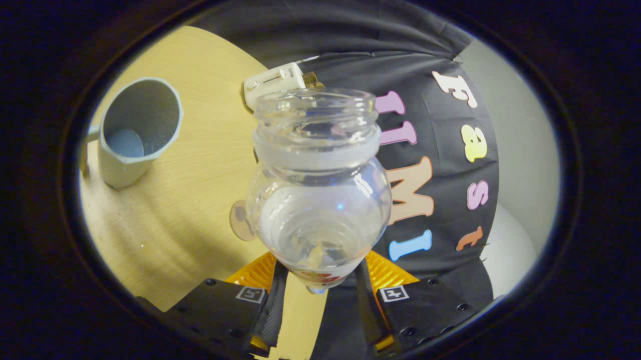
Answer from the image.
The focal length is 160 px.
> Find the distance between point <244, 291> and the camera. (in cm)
around 6.0 cm
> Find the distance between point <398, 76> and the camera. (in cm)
around 64.7 cm
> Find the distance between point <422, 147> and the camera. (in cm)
around 70.0 cm
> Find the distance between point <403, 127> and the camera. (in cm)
around 69.6 cm
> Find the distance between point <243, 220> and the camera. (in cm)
around 29.2 cm
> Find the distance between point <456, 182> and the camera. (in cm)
around 67.4 cm
